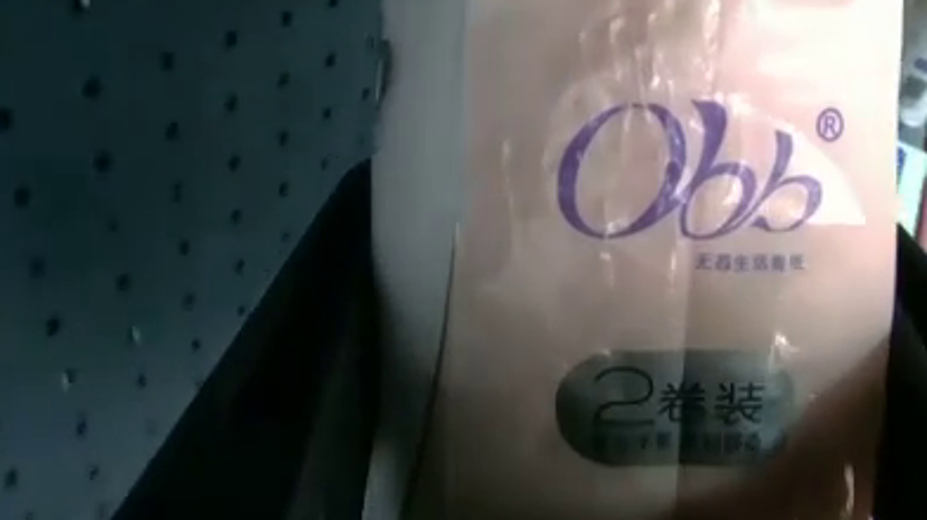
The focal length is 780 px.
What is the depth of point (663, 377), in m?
0.086
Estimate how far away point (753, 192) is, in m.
0.087
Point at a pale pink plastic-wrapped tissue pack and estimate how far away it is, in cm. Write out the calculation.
Pixel: (634, 225)
Opposite edges: (374, 198), (895, 198)
Size in pixels = 895 - 374 = 521 px
Physical size ≈ 6.2 cm
Distance from the camera = focal length * physical size / size in pixels = 780 * 6.2 / 521 = 9.3 cm
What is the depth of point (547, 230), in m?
0.086
